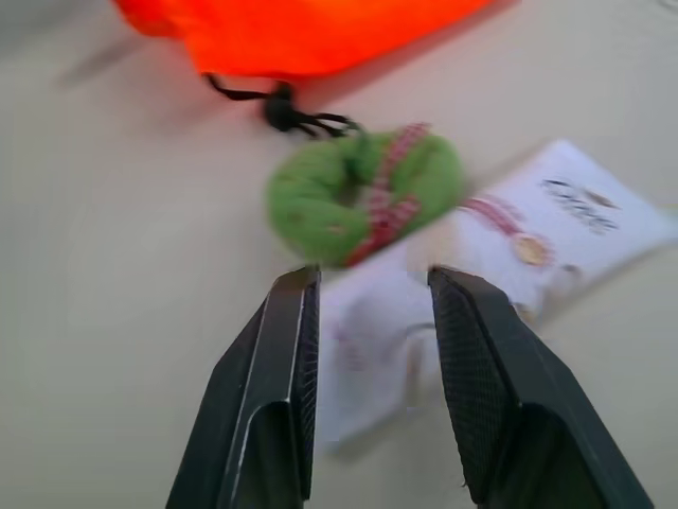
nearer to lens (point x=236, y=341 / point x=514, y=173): point x=236, y=341
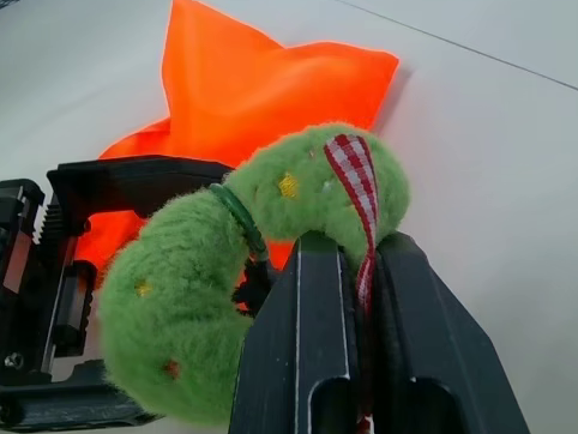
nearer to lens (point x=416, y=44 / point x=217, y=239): point x=217, y=239
